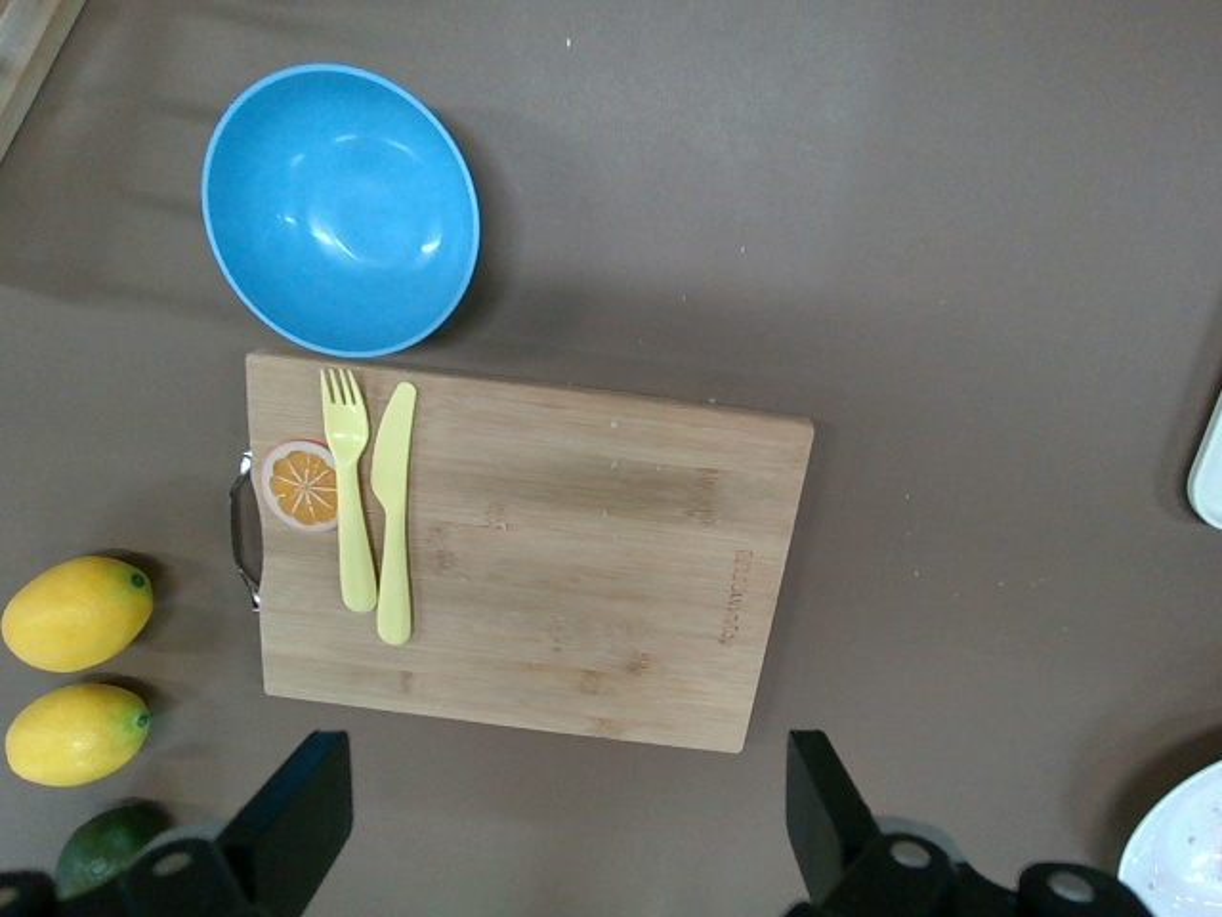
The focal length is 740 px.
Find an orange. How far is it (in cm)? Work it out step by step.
Position in the image: (298, 469)
Edge pixels: (262, 485), (335, 485)
Size in the image = 335 - 262 = 73 px
Physical size ≈ 4.5 cm
Distance from the camera = focal length * physical size / size in the image = 740 * 4.5 / 73 = 45.6 cm
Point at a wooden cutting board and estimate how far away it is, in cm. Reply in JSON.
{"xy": [600, 533], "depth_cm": 45.3}
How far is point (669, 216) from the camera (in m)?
0.401
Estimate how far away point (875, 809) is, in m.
0.534
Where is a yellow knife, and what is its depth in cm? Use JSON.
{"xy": [392, 449], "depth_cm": 43.6}
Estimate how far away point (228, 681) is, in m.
0.514
